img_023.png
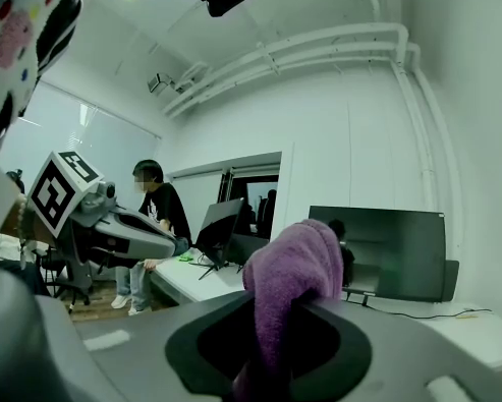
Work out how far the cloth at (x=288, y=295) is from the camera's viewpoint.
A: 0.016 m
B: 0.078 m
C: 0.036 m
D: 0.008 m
B: 0.078 m
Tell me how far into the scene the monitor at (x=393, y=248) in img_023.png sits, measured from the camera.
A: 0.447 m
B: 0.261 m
A: 0.447 m
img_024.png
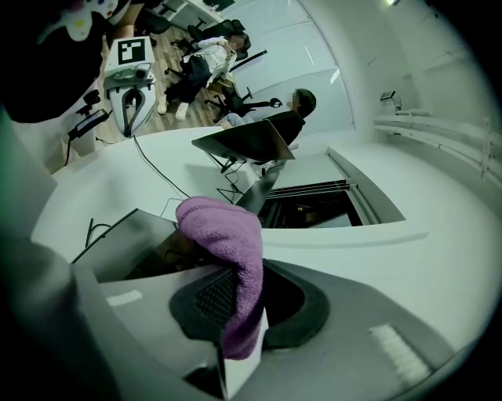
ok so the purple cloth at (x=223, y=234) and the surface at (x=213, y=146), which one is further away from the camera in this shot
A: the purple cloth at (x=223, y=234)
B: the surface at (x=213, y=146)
B: the surface at (x=213, y=146)
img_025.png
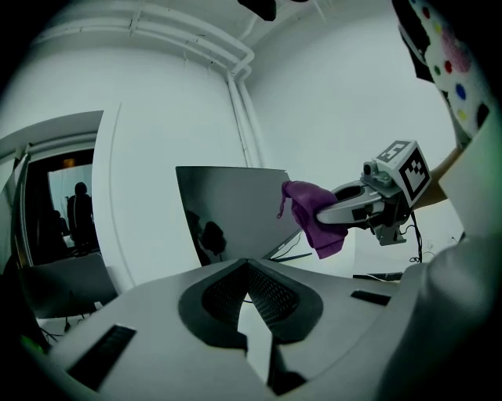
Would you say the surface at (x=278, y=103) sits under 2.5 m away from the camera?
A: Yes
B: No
A: Yes
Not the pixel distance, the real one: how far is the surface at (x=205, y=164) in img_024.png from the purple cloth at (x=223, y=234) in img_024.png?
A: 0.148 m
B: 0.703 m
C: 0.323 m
B: 0.703 m
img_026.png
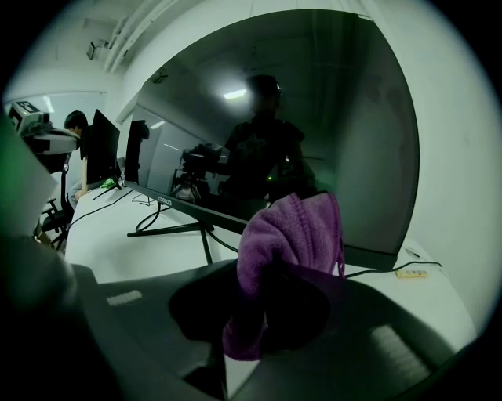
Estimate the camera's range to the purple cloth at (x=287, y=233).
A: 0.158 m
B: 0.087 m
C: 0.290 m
B: 0.087 m
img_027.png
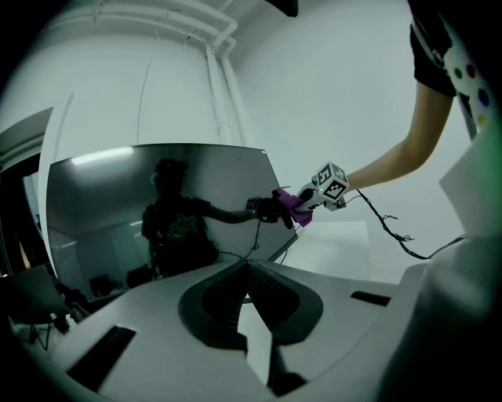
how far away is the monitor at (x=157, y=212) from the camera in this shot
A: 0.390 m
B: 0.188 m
B: 0.188 m
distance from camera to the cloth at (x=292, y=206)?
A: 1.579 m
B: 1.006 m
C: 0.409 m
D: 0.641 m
C: 0.409 m
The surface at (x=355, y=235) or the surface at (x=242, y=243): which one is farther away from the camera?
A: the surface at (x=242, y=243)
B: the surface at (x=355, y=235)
B: the surface at (x=355, y=235)
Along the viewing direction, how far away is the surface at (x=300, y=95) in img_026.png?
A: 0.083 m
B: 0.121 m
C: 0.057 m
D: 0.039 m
A: 0.083 m
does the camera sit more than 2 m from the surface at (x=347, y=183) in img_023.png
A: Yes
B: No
B: No
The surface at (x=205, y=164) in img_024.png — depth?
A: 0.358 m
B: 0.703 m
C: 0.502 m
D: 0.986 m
B: 0.703 m
